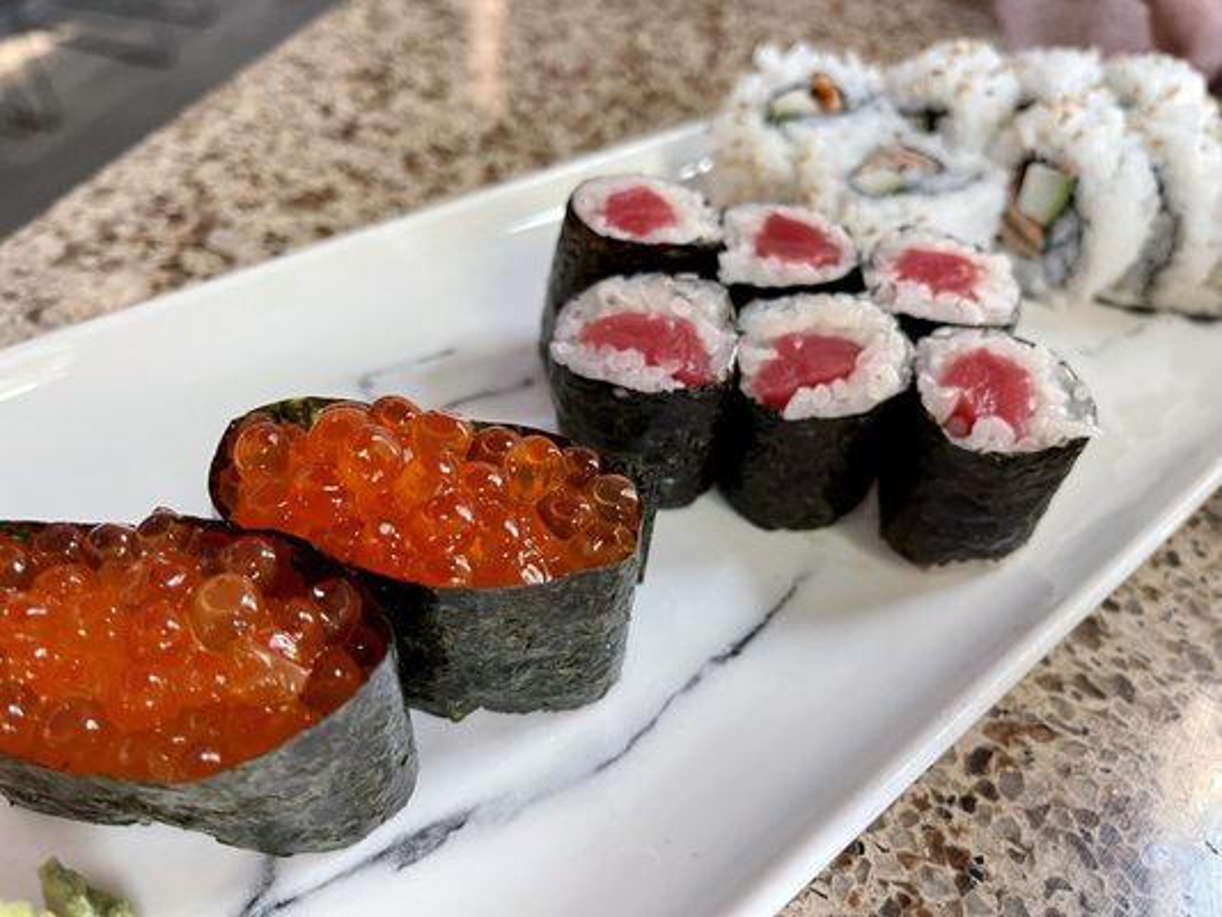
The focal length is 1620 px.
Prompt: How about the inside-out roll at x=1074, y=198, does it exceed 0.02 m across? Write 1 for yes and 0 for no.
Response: 1

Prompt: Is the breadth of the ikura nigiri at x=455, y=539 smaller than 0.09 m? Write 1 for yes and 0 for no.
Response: 1

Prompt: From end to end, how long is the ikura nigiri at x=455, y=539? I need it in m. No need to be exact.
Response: Roughly 0.05 m.

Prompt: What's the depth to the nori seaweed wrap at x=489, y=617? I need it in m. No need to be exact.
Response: Roughly 0.20 m.

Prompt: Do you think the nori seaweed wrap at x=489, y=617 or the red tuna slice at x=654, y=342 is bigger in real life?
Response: The nori seaweed wrap.

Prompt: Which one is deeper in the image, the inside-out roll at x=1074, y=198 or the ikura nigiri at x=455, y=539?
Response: The inside-out roll.

